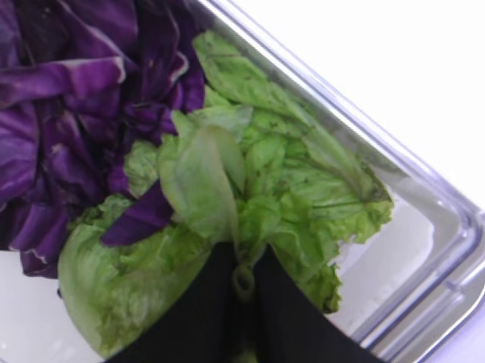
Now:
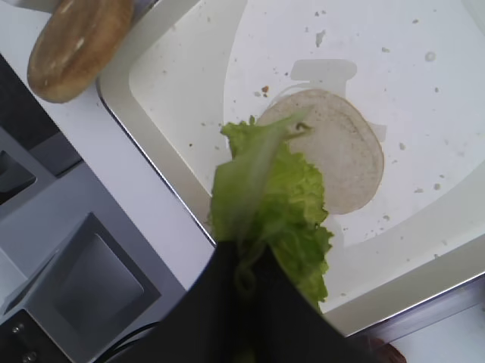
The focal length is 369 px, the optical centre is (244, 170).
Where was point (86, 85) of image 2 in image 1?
out of view
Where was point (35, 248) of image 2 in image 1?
out of view
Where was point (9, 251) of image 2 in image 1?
out of view
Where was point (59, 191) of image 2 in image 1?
out of view
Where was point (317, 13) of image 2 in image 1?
out of view
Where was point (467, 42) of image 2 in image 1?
[30, 329]
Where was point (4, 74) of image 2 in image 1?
out of view
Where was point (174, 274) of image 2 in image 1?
out of view
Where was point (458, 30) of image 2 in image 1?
[15, 317]
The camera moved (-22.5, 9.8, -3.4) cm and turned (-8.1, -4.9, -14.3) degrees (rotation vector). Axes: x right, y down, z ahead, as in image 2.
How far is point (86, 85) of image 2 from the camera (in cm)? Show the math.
In image 1: out of view, so can't triangulate
Depth: about 21.1 cm
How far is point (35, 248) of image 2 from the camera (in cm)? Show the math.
In image 1: out of view, so can't triangulate
Depth: about 45.8 cm
